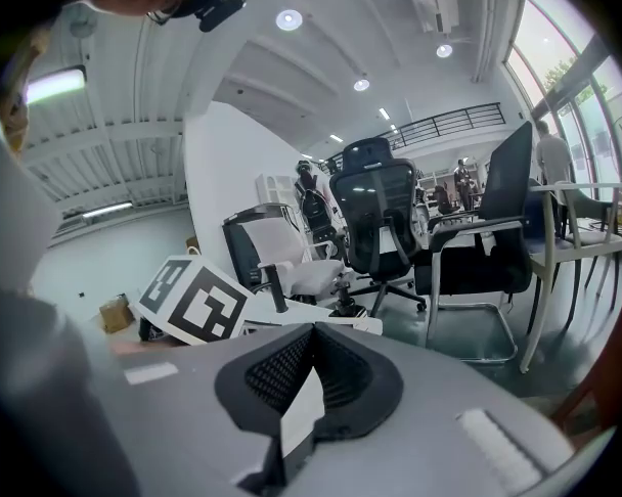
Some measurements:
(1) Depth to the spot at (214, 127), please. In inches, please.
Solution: 76.1in
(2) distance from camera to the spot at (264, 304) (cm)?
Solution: 62.9cm
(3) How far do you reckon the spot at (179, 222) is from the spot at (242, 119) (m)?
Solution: 3.203m
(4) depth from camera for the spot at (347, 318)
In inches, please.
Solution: 12.2in
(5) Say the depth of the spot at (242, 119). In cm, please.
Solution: 242.0cm
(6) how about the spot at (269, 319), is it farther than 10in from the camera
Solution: yes
